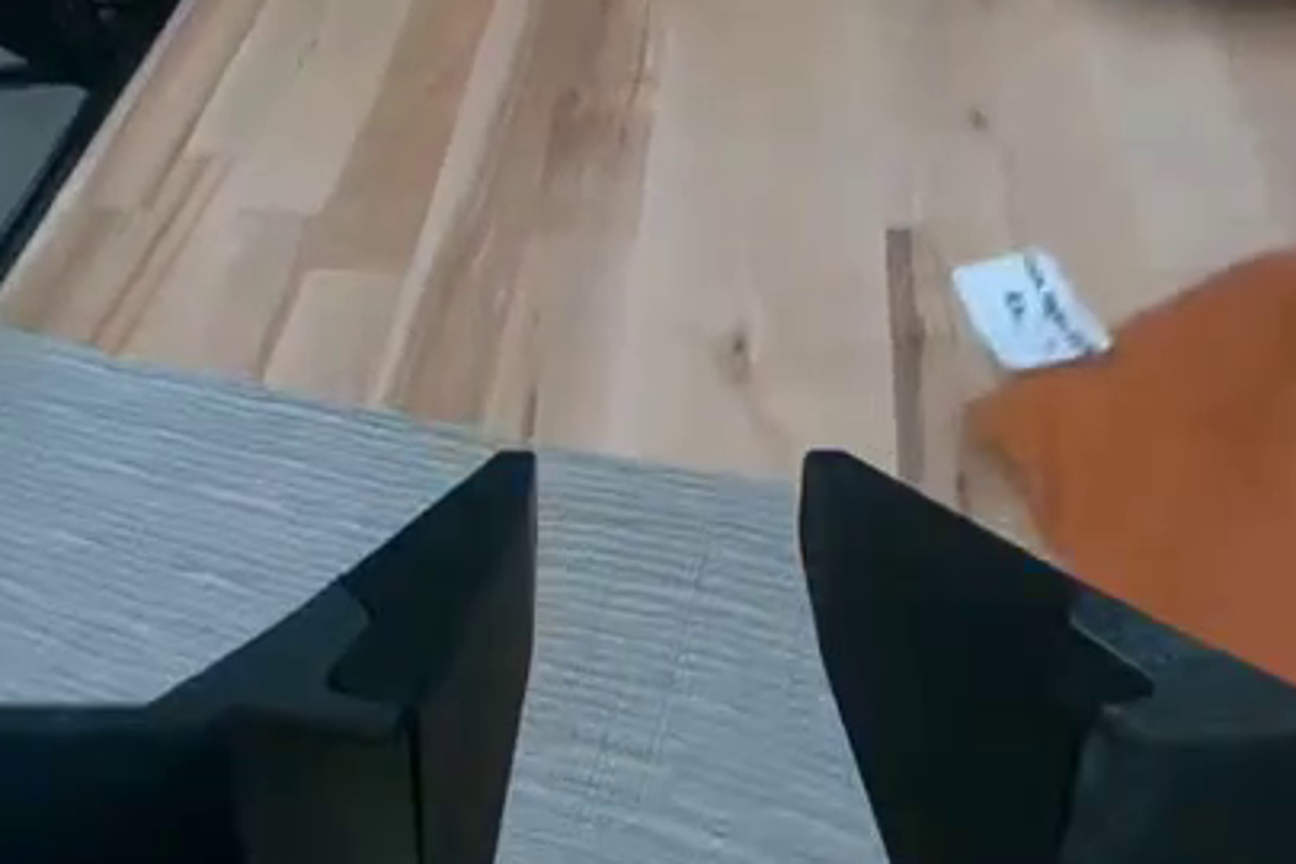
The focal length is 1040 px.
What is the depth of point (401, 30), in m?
0.512
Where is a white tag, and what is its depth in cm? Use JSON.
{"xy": [1028, 312], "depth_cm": 34.3}
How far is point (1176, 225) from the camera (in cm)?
35.6
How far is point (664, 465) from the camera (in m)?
0.329
